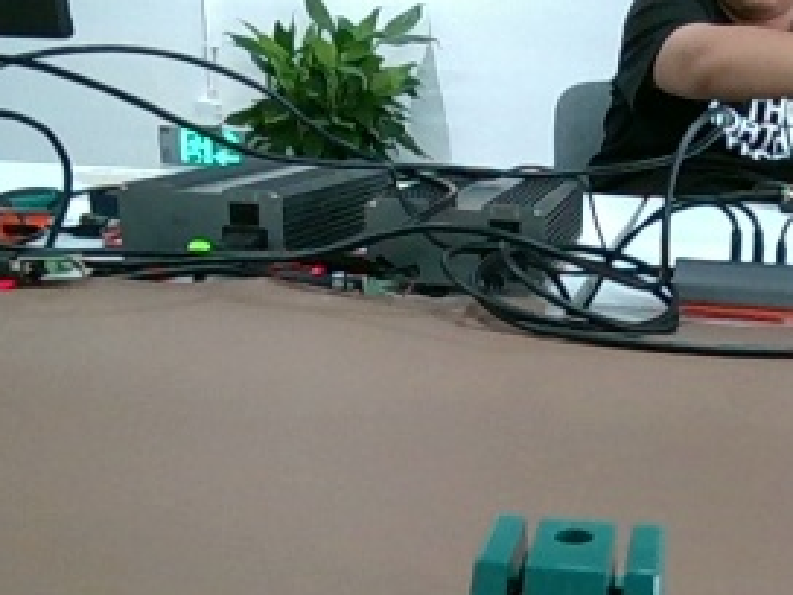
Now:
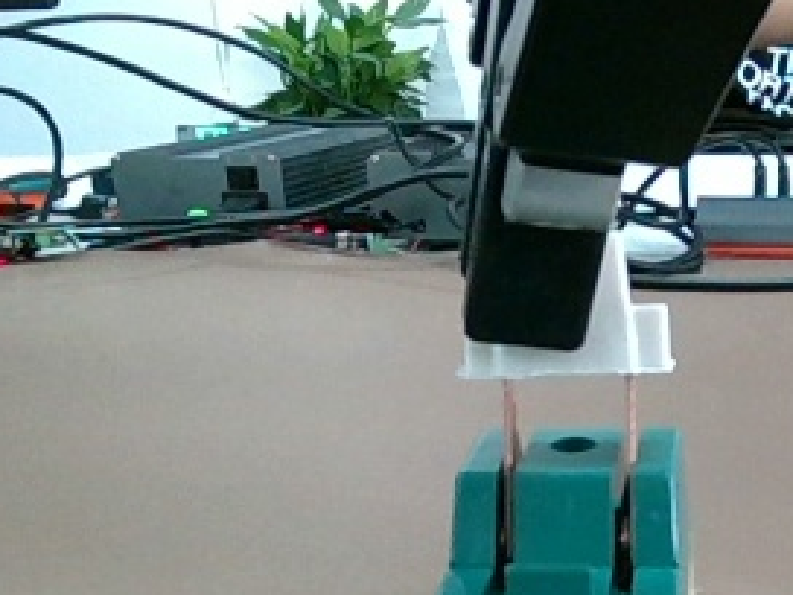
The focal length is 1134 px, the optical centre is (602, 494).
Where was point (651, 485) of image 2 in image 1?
[640, 581]
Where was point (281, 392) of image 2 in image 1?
[287, 440]
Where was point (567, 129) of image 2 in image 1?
moved
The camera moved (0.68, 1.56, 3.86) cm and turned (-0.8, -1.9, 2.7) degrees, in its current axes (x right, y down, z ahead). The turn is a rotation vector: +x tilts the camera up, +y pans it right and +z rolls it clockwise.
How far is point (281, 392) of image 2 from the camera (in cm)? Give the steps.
Match in image 1: (287, 440)
Lens distortion: small
Corrected for the turn = (287, 440) rotated by (0.8, 1.9, -2.7) degrees = (324, 439)
Disparity in y = 439 - 392 = 47 px
Pixels from centre = 439 - 494 = -55 px
Depth = (focal length · move down - pixels from centre · move ahead) / disparity = (1134 · 1.56 - (-55) · 3.86) / 47 = (1769.04 - (-212.3)) / 47 = 1981.34 / 47 = 42.2 cm
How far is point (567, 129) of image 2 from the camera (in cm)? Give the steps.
Match in image 1: it moved, so can't triangulate
Estimated depth ≈ 16.7 cm
